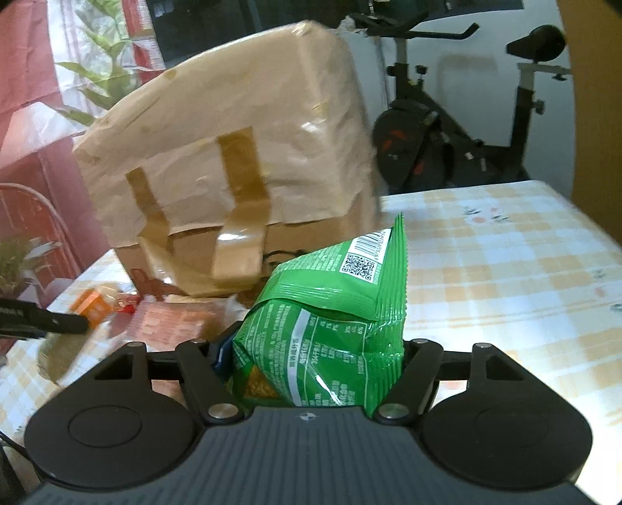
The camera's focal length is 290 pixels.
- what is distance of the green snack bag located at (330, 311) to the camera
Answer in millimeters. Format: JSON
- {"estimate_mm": 101}
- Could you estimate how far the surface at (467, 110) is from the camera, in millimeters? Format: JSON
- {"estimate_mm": 1079}
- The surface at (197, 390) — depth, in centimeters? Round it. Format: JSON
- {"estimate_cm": 6}
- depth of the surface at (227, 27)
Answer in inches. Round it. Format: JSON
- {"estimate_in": 42}
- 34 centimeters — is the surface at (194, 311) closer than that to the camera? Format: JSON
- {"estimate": true}
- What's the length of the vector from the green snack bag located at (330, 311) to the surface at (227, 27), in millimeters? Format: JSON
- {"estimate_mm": 1574}
